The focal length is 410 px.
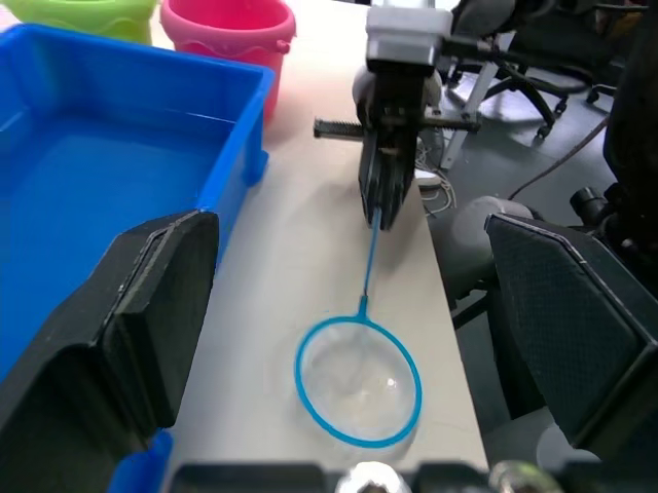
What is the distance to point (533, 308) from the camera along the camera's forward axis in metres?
0.079

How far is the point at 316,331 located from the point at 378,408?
0.054m

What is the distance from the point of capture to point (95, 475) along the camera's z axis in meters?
0.060

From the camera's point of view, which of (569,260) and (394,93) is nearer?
(569,260)

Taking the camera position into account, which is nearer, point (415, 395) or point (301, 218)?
point (415, 395)

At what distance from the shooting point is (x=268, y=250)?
269 millimetres

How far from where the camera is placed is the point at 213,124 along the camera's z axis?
31.1cm

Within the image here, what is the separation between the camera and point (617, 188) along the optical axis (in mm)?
410

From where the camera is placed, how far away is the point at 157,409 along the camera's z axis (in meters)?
0.067

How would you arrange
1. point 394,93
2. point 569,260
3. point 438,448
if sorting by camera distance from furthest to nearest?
point 394,93 > point 438,448 > point 569,260

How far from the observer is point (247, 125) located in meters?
0.237

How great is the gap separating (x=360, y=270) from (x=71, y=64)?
262 millimetres

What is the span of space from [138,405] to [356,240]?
22.5cm

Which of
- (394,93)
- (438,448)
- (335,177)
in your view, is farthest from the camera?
(335,177)

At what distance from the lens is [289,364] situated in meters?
0.214

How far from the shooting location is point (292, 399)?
20.1 centimetres

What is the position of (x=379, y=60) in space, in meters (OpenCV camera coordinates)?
(0.031, -0.109, 0.237)

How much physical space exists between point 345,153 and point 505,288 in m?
0.284

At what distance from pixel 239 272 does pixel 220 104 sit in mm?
134

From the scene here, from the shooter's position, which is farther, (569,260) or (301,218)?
(301,218)

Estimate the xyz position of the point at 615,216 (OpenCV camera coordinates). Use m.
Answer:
(0.299, -0.029, 0.411)

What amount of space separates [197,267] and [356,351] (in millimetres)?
157

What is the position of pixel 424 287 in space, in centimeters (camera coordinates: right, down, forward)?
(6.3, 2.7, 26.1)
